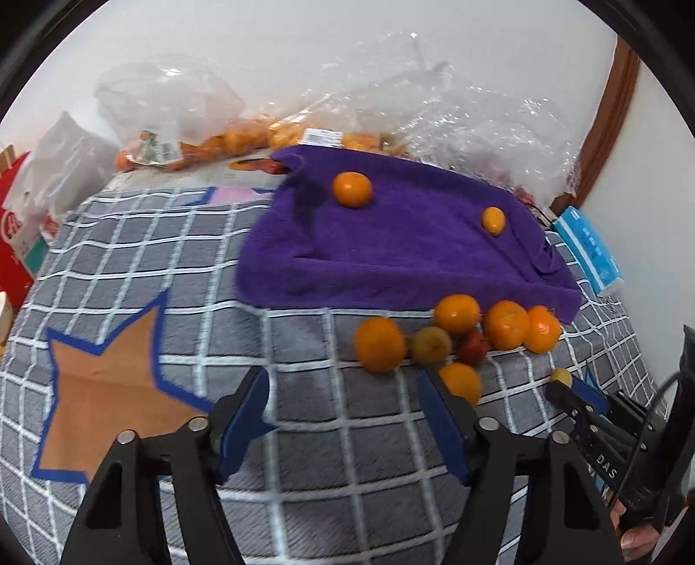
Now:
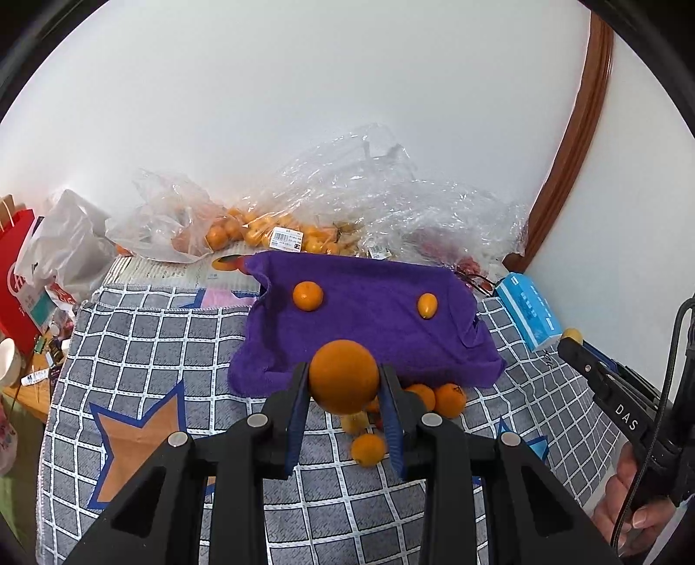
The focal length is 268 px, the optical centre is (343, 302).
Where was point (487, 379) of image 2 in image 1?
[568, 312]
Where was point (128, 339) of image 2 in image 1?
[110, 247]
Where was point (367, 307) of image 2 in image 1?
[425, 213]
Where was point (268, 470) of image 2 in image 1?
on the gripper
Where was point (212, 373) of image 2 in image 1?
[213, 275]
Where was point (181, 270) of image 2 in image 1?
[190, 173]
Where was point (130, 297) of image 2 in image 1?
[123, 204]
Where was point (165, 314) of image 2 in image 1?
[161, 214]
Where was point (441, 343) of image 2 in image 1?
[515, 264]
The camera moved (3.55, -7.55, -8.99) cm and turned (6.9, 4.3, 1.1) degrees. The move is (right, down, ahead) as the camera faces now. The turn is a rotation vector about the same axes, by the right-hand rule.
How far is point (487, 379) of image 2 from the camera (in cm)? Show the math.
Match in image 1: (568, 312)
Lens distortion: too large to triangulate
Depth ≈ 33.1 cm
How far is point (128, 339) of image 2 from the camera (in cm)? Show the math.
Match in image 1: (110, 247)
Lens distortion: too large to triangulate
Depth ≈ 25.9 cm
